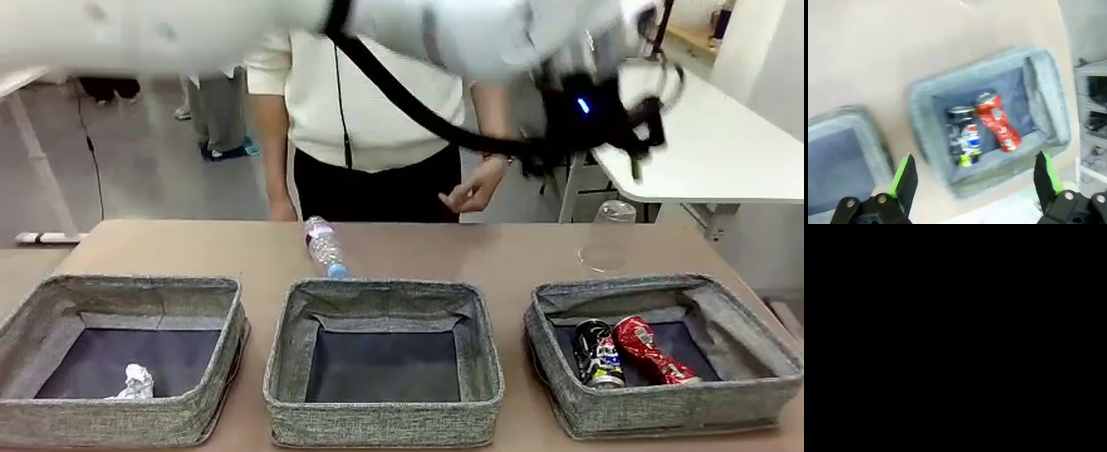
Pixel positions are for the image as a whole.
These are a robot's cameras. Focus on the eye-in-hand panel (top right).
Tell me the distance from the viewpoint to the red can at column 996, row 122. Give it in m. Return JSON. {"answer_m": 0.411}
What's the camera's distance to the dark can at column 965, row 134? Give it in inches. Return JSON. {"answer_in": 15.6}
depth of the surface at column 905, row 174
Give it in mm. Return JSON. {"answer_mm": 126}
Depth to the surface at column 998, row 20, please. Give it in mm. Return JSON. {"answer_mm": 419}
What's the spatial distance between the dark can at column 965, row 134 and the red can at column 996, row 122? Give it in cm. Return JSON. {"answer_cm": 6.7}
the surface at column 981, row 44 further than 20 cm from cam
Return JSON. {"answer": true}
